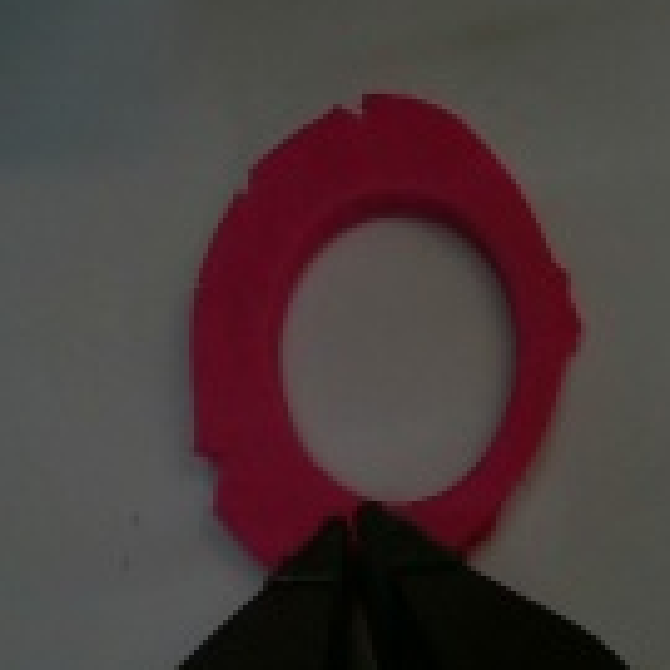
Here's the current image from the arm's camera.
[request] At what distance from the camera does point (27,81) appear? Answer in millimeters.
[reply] 210
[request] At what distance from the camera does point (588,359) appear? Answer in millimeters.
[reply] 170
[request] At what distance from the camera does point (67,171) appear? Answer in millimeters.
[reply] 198
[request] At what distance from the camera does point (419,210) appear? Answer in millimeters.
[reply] 185
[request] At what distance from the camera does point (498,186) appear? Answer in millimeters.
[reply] 182
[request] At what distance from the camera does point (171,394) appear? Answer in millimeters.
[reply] 174
